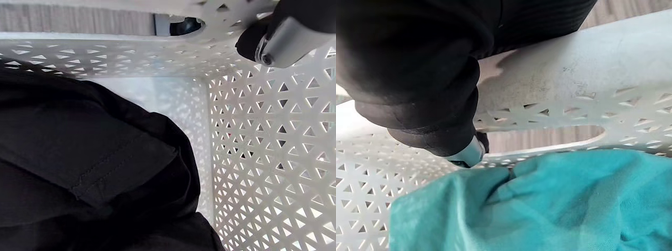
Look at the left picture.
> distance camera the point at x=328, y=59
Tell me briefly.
About 9.2 centimetres from the camera.
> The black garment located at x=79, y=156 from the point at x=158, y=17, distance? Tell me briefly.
~7.9 centimetres
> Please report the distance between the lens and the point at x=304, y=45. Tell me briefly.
Looks like 4.5 centimetres.
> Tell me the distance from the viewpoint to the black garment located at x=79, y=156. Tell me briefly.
That's 8.8 centimetres.
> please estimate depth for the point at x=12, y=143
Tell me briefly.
I'd estimate 7.4 centimetres.
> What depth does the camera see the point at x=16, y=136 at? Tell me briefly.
Maybe 7.4 centimetres.
